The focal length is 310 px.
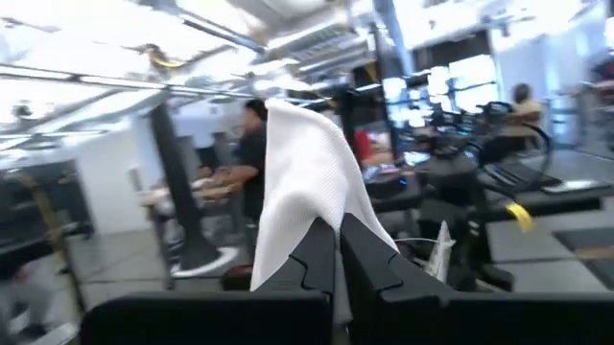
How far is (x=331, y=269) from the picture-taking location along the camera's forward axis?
67mm

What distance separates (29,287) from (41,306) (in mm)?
208

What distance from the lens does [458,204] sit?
1.413 feet

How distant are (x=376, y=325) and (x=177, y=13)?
3.923 meters

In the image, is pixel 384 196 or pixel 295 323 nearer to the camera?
pixel 295 323

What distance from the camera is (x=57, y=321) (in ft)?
8.650

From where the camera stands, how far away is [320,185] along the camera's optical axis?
105 millimetres

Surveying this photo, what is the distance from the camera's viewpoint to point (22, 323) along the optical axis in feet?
7.815

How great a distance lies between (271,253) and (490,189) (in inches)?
46.27

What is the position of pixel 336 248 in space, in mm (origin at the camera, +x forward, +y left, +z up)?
(80, -7, -19)

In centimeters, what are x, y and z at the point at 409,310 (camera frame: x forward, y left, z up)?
(5.0, -1.6, -2.2)

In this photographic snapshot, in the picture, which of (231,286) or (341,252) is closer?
(341,252)

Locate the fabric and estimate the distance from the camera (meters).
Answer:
(302,192), 0.104 meters

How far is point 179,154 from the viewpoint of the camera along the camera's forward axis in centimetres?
168.8

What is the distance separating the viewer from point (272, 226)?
108 mm

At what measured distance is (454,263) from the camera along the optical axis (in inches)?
15.78

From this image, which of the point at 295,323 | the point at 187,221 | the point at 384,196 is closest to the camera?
the point at 295,323

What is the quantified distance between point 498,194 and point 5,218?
275.4 centimetres
